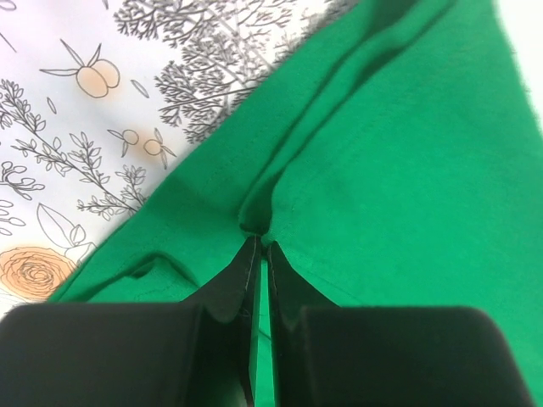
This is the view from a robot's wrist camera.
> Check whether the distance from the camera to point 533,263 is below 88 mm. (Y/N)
N
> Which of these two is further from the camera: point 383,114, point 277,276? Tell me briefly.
That's point 383,114.
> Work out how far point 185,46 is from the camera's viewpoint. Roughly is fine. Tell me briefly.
Somewhere near 113 mm.
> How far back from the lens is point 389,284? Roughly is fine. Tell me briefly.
About 192 mm from the camera.
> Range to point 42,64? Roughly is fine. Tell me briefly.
Roughly 110 mm from the viewpoint.
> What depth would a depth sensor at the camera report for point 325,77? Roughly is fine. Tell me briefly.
Its depth is about 123 mm.
